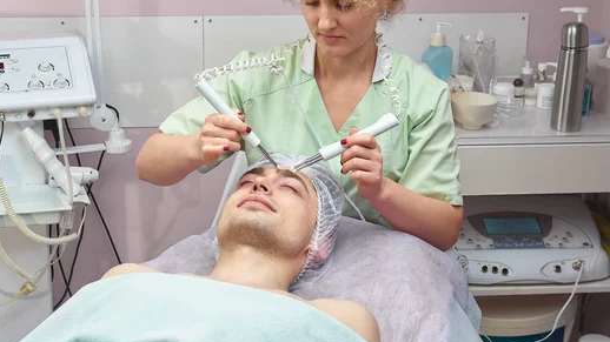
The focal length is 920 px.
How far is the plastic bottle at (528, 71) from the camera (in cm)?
244.7
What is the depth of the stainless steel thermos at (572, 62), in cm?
219.1
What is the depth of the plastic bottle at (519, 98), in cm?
244.1
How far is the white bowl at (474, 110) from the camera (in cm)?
223.2
